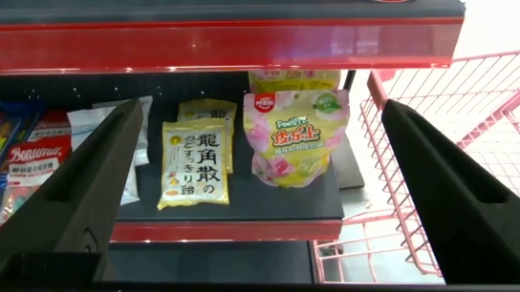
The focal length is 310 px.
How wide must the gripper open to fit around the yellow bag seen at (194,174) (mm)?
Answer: 122 millimetres
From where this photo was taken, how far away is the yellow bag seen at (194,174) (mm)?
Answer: 624 millimetres
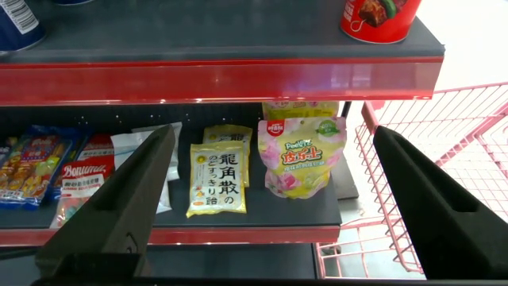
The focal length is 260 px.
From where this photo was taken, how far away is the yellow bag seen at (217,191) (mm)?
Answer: 615 millimetres
